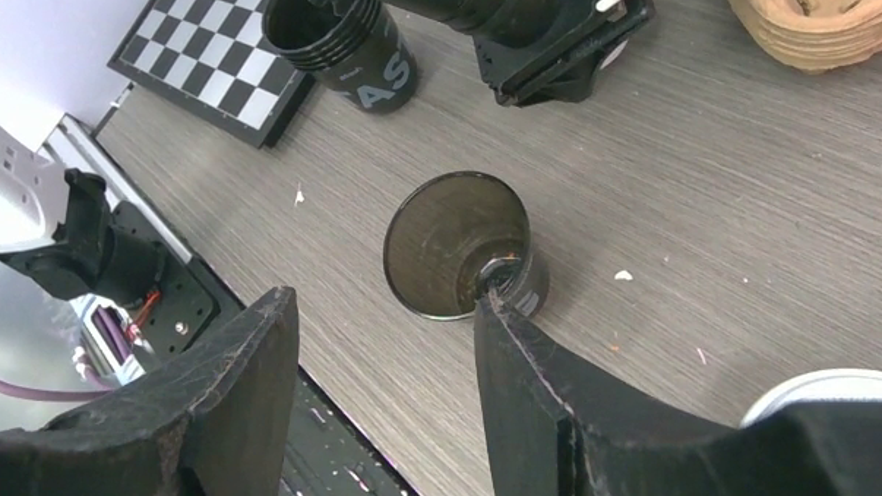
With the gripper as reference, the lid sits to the right.
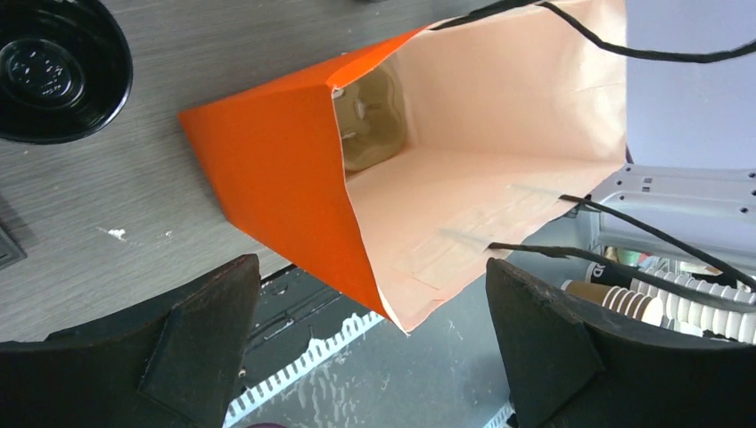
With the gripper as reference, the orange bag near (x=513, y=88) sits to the right.
